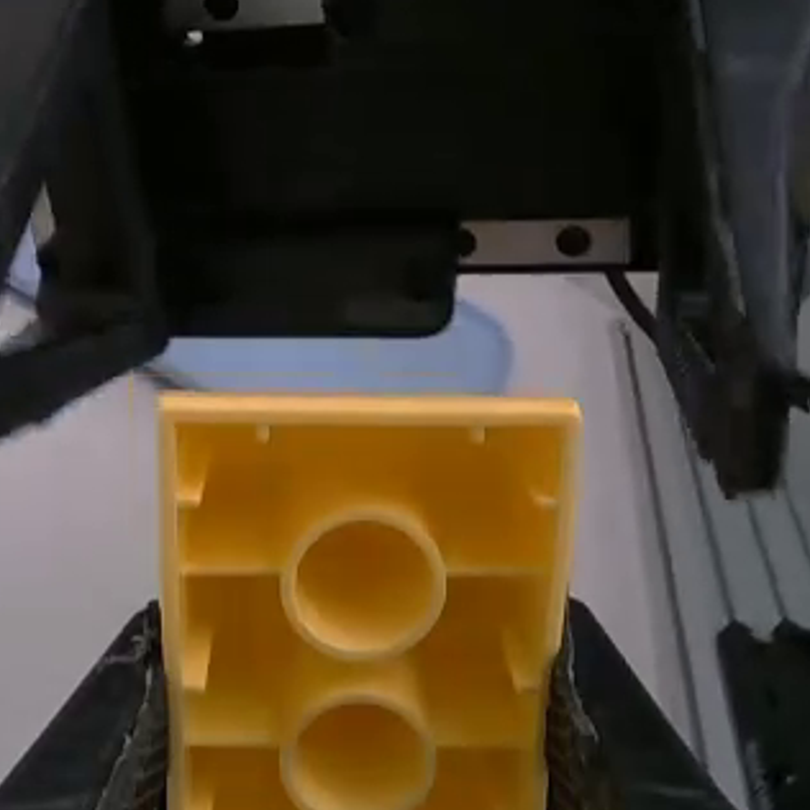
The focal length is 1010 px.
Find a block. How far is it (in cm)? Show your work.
Position in the image: (367, 549)
Endpoints: (165, 650), (552, 657)
Span in the image = √((552 − 165)² + (657 − 650)²) = 387 px
Physical span ≈ 3.1 cm
Depth = focal length × physical span / span in the image = 1010 × 3.1 / 387 = 8.1 cm
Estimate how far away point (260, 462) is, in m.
0.079
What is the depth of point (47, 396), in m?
0.123
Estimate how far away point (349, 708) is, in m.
0.084
